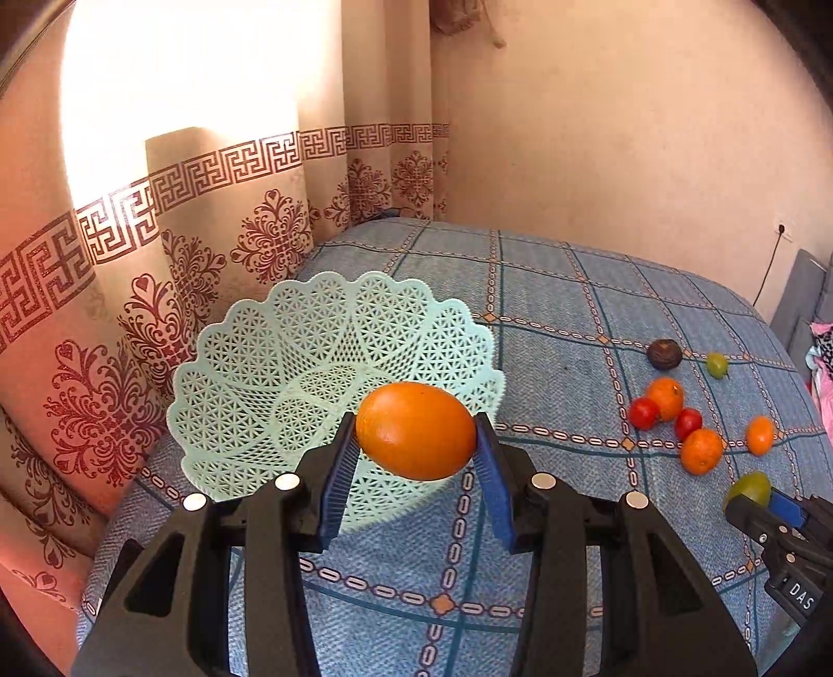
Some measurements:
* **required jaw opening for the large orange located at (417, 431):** 1.7 inches
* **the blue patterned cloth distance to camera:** 5.1 inches
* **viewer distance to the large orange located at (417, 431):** 3.9 inches
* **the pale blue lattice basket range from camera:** 9.4 inches
